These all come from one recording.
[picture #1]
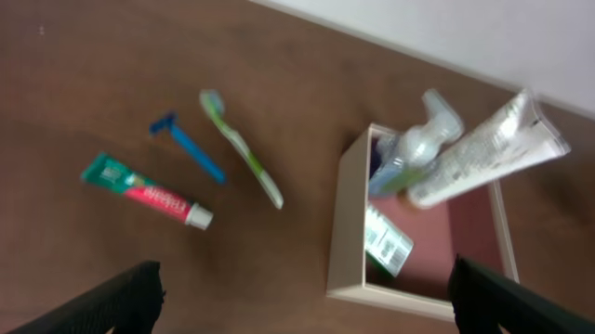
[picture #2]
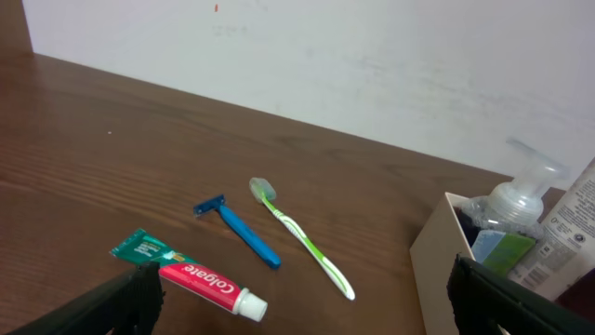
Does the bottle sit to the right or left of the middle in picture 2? right
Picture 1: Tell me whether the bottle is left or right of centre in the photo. right
